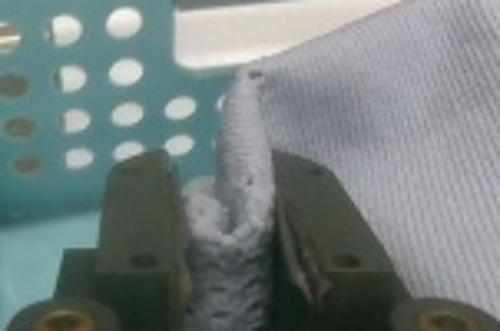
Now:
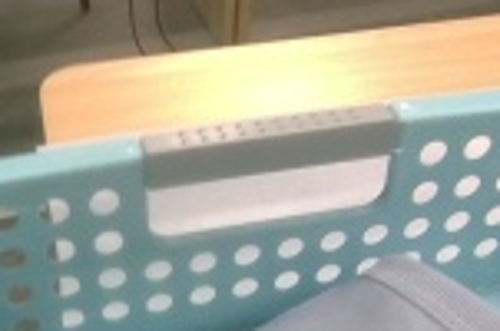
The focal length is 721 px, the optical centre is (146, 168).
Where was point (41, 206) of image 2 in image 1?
[49, 24]
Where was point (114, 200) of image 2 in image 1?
[135, 20]
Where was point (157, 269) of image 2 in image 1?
[179, 107]
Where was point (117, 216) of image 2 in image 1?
[138, 41]
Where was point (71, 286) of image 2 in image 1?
[79, 121]
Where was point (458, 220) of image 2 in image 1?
out of view
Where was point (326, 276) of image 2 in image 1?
hidden
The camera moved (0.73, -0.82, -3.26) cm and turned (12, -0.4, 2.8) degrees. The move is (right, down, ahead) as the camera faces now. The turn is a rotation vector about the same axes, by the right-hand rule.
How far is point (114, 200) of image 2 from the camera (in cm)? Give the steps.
Same point in image 1: (135, 20)
Lens distortion: small
Corrected for the turn = (135, 20) rotated by (-12, 0.4, -2.8) degrees = (137, 174)
Shift in y = 174 - 200 = -26 px
Pixels from centre = 174 - 168 = 6 px
Depth = (focal length * move down - pixels from centre * move ahead) / shift = (721 * (-0.82) - 6 * (-3.26)) / (-26) = (-591.22 - (-19.56)) / (-26) = -571.66 / (-26) = 22.0 cm
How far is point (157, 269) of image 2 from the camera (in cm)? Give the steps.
Same point in image 1: (179, 107)
Lens distortion: small
Corrected for the turn = (179, 107) rotated by (-12, 0.4, -2.8) degrees = (185, 257)
Shift in x = 185 - 157 = 28 px
Pixels from centre = 185 - 146 = 39 px
Depth = (focal length * move right - pixels from centre * move ahead) / shift = (721 * 0.73 - 39 * (-3.26)) / 28 = (526.33 - (-127.14)) / 28 = 653.47 / 28 = 23.3 cm
